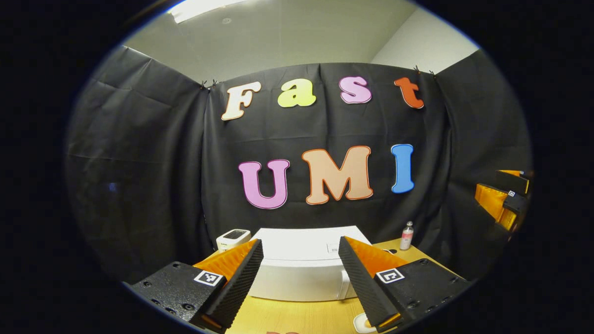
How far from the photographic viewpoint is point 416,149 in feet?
2.288

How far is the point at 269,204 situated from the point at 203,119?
824 millimetres

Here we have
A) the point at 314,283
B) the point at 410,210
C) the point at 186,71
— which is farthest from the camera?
the point at 186,71

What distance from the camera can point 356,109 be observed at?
77.8 centimetres

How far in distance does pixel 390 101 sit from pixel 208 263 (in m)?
1.050

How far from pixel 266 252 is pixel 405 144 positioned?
0.859 m

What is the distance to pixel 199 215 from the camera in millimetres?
807

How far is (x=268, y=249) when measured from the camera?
397mm

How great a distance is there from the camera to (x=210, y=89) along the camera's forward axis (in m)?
0.992

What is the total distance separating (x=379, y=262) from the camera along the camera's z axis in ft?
0.261

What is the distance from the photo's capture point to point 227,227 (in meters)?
0.830

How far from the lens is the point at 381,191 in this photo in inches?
27.82

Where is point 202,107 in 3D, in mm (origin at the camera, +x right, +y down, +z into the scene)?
(-697, -504, 937)

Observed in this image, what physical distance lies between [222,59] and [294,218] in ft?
5.821

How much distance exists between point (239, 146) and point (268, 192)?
1.122 feet

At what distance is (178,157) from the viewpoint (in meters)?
0.731

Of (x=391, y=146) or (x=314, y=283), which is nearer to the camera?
(x=314, y=283)

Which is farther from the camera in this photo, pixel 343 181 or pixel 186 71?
pixel 186 71

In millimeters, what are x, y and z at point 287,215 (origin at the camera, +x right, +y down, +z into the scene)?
(-49, 281, 773)

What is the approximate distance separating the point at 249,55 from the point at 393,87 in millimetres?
1346

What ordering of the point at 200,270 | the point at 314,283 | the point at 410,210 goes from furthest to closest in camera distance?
1. the point at 410,210
2. the point at 314,283
3. the point at 200,270

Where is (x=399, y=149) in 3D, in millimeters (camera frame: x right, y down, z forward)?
(539, -108, 697)

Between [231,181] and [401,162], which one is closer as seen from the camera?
[401,162]
